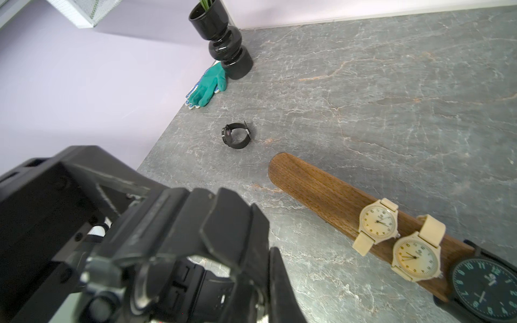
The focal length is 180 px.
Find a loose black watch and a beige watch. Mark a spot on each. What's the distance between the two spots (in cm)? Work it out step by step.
Loose black watch: pixel (236, 136), depth ≈ 45.4 cm
Beige watch: pixel (377, 220), depth ≈ 18.0 cm
Difference across the image ≈ 20.7 cm
Depth difference = 45.4 - 18.0 = 27.4 cm
Total distance = √(difference across the image² + depth difference²) = √(20.7² + 27.4²) = 34.3 cm
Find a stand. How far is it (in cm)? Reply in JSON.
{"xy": [321, 192], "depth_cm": 22.3}
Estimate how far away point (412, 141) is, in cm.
27.8
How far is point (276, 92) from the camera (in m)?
0.46
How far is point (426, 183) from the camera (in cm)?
24.8
